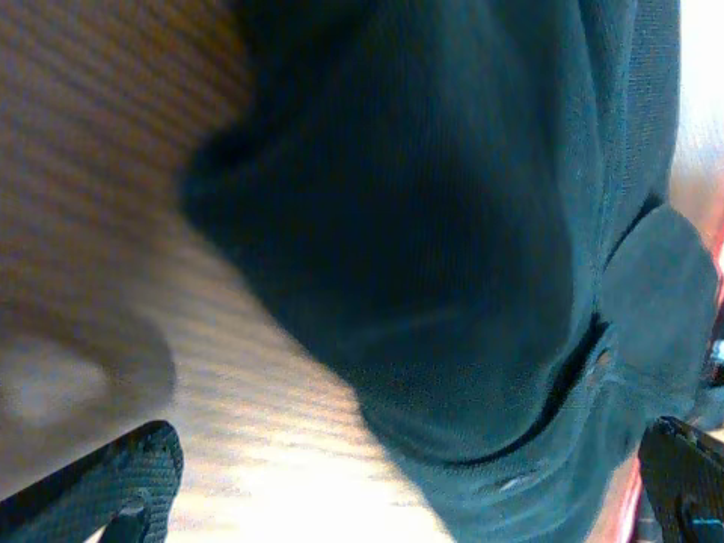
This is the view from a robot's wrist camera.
Operator: Identify the one closer to the camera: the point at (89, 29) or the point at (472, 359).
Robot: point at (89, 29)
Operator: How far from the point at (128, 519) is the point at (705, 73), in inches?
Robot: 14.9
Operator: Farther one, the point at (193, 300) or the point at (128, 519)?
Robot: point at (193, 300)
Operator: How far does the point at (291, 374) lie from the point of view of this shot, in inches?
Robot: 5.2
Operator: In terms of distance from the camera, does the point at (705, 73) exceed the point at (314, 190)? Reply YES or NO.
Robot: YES.
Operator: What is the direct line distance between the point at (314, 190) and the point at (291, 374), in inches?
Robot: 2.3
